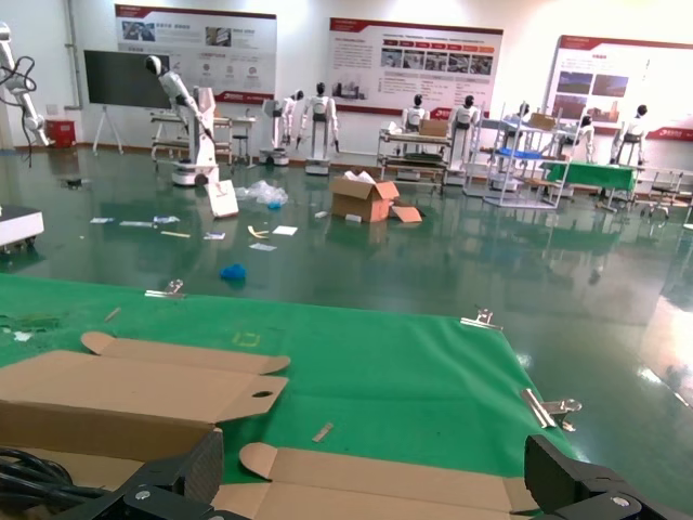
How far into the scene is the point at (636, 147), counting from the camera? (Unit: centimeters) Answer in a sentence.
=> The distance from the camera to the point at (636, 147) is 560.3 cm.
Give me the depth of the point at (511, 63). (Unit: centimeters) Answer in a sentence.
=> Looking through the camera, the point at (511, 63) is about 576.2 cm away.
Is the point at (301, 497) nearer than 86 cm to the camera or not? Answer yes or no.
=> Yes
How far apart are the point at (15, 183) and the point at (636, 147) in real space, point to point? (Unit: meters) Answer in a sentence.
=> The vector from the point at (15, 183) to the point at (636, 147) has a length of 7.551 m.
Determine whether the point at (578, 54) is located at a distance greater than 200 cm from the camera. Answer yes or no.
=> Yes
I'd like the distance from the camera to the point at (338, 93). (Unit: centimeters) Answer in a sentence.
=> The camera is separated from the point at (338, 93) by 615.4 cm.
